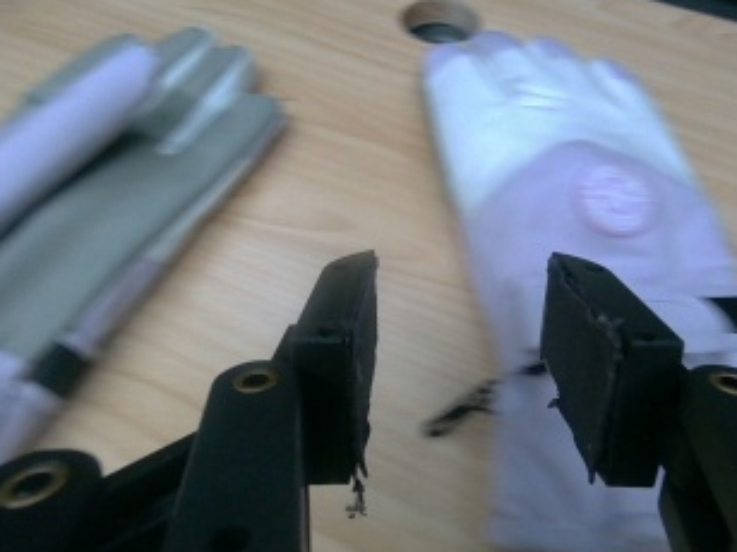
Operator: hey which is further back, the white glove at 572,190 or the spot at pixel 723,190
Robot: the spot at pixel 723,190
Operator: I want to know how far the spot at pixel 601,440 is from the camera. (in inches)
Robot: 3.0 in
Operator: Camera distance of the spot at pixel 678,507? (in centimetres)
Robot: 6.5 cm
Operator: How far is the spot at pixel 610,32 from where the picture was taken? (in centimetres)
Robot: 30.6 cm
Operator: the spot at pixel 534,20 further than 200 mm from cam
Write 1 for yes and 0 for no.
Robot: 1
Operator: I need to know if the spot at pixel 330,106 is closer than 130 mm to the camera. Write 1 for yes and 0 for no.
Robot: 0
